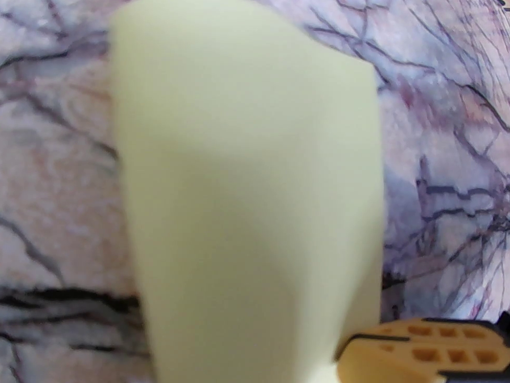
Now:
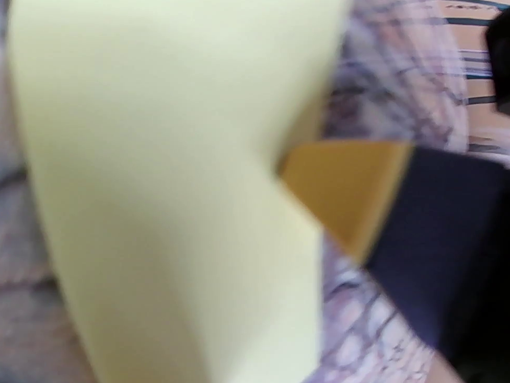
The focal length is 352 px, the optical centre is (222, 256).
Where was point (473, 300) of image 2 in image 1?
out of view
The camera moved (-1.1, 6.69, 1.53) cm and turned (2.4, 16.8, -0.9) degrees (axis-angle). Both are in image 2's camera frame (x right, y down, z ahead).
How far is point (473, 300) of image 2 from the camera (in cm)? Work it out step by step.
In image 1: out of view, so can't triangulate
Depth: about 8.0 cm
